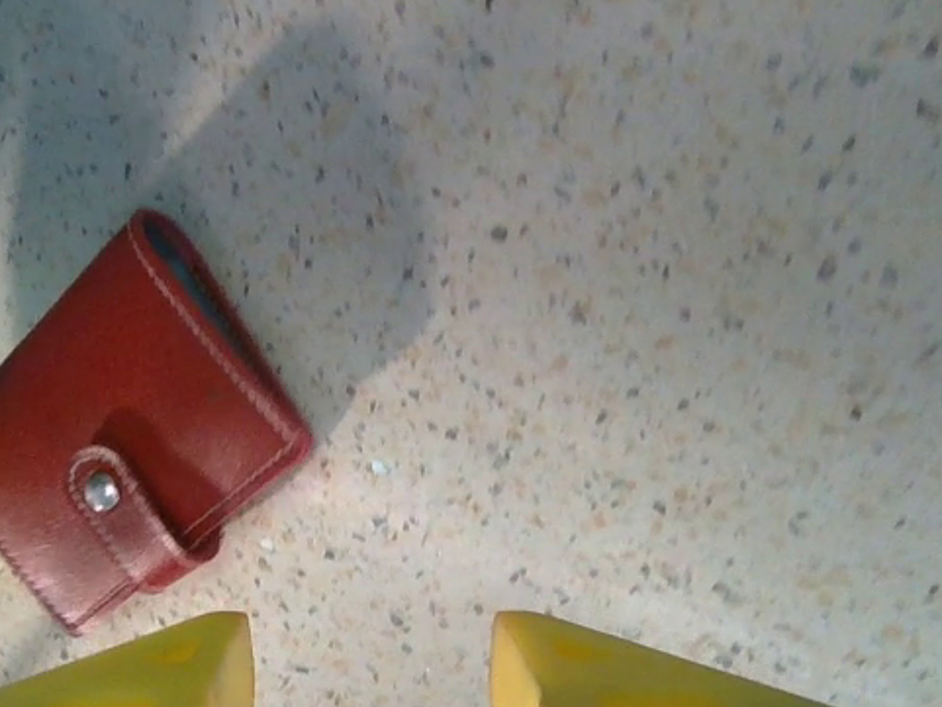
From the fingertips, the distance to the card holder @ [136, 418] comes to 5 inches.
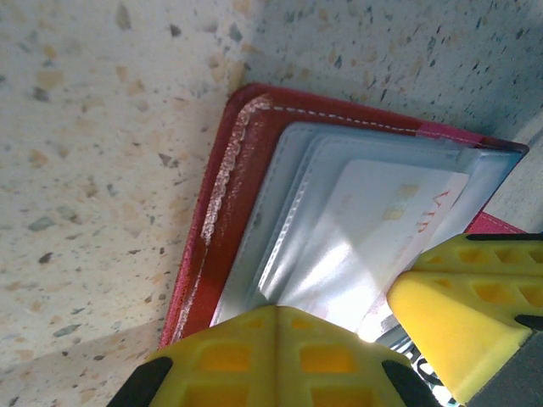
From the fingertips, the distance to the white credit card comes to 2 inches.
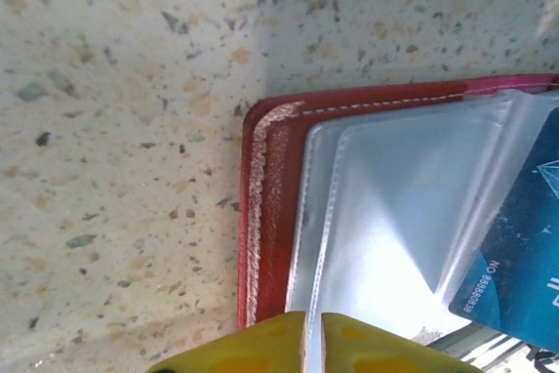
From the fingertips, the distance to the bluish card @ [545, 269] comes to 3 inches.
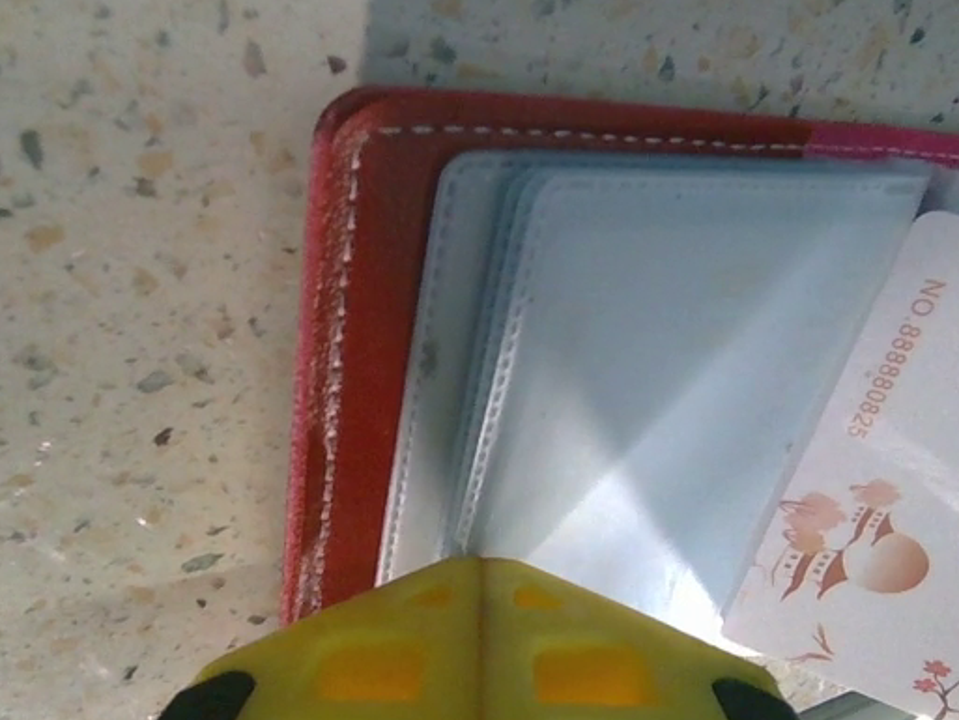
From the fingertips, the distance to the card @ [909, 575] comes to 3 inches.
